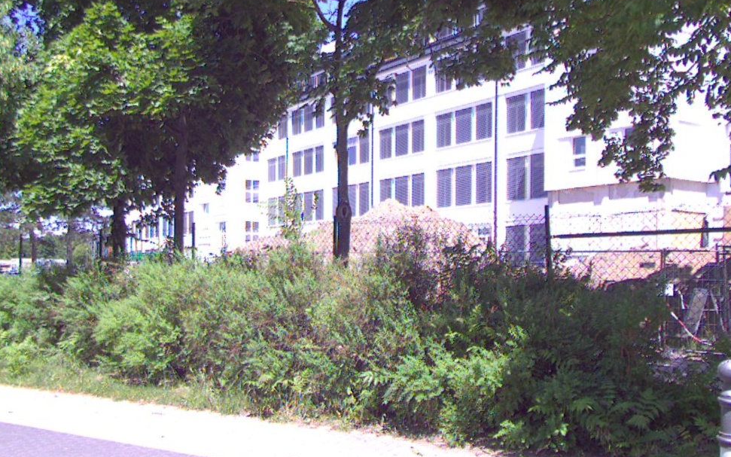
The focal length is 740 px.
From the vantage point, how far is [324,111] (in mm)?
9740

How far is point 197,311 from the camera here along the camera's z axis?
819 cm

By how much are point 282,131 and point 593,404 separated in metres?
67.1

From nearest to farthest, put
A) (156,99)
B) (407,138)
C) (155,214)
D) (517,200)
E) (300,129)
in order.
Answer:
(156,99)
(155,214)
(517,200)
(407,138)
(300,129)

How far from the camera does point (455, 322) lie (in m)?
7.35

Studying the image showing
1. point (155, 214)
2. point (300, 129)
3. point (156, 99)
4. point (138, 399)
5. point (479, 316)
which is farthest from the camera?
point (300, 129)

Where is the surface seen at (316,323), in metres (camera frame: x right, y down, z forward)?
(-0.49, 0.89, 7.23)

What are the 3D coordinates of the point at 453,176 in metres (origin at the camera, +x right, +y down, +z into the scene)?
(6.12, -3.50, 54.18)

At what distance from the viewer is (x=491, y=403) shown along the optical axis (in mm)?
6580

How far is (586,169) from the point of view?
41.1 metres

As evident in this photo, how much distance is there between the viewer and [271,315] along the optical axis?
8304 mm

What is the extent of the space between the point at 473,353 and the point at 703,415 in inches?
80.3

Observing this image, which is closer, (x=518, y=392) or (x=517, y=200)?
(x=518, y=392)

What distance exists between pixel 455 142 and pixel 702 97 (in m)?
46.2

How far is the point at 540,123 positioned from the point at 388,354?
124ft

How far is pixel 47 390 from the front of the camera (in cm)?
851

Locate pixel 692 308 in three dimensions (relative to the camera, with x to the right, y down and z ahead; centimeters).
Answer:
(640, 155, 1550)

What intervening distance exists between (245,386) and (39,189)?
4665mm

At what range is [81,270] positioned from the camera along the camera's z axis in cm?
1056

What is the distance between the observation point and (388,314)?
793cm

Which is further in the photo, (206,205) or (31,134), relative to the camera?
(206,205)

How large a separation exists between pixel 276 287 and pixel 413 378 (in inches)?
85.4
